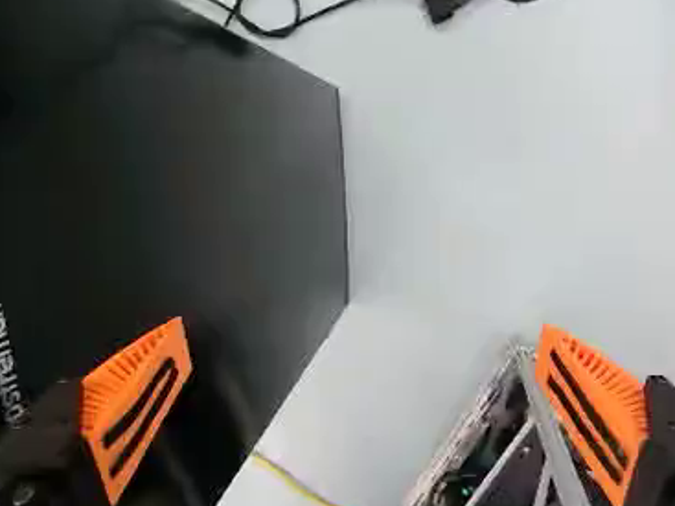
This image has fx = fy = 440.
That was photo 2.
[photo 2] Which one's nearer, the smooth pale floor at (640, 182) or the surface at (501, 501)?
surface at (501, 501)

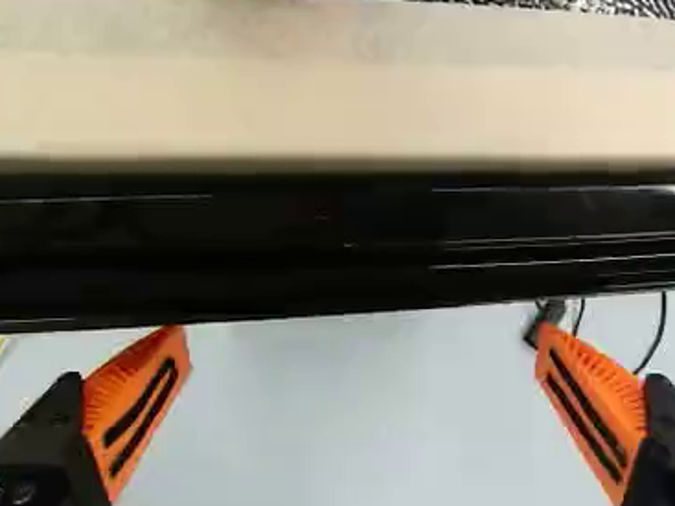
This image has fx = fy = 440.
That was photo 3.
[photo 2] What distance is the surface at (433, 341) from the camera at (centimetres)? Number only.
95.9

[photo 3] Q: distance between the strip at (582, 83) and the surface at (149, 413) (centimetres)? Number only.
18.4

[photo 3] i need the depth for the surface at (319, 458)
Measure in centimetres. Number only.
89.2

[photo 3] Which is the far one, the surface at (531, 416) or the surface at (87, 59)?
surface at (531, 416)

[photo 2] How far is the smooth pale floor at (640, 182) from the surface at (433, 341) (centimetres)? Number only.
51.6

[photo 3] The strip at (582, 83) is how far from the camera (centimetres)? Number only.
14.2

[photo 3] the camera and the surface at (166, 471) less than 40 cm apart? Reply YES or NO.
NO

